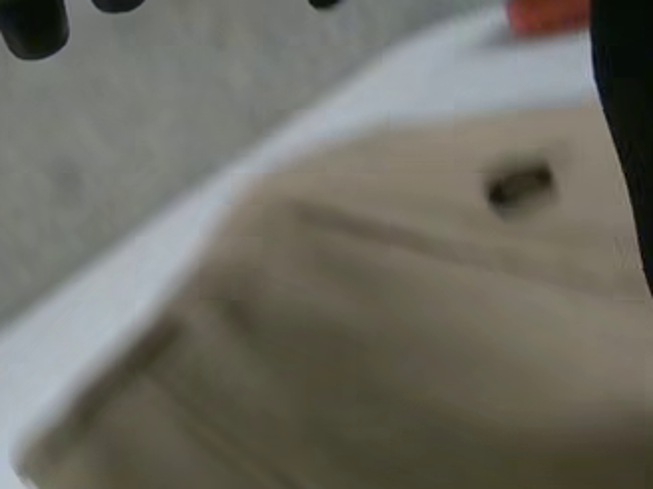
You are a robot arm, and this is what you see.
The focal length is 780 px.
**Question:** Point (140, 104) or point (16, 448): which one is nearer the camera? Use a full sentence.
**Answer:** Measured from the camera, the closer of point (140, 104) and point (16, 448) is point (16, 448).

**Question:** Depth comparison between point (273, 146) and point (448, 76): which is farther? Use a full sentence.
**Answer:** Between point (273, 146) and point (448, 76), the greater distance from the camera belongs to point (273, 146).

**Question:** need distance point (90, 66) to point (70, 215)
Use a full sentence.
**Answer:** The direct distance between point (90, 66) and point (70, 215) works out to 125 millimeters.

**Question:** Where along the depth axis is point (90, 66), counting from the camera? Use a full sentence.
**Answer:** Point (90, 66) lies at roughly 636 millimeters from the camera.

